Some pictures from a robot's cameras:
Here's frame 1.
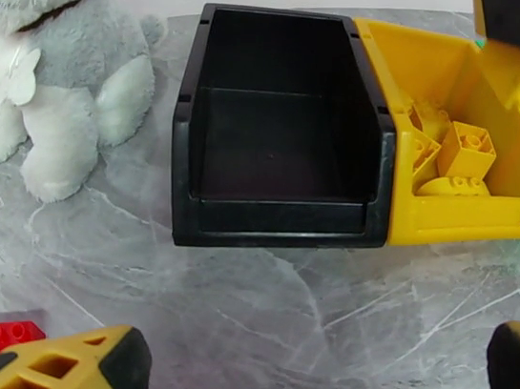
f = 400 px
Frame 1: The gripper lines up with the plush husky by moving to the left.
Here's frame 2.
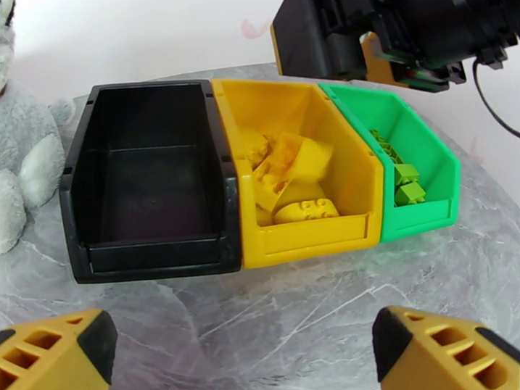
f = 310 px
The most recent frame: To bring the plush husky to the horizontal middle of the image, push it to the right.
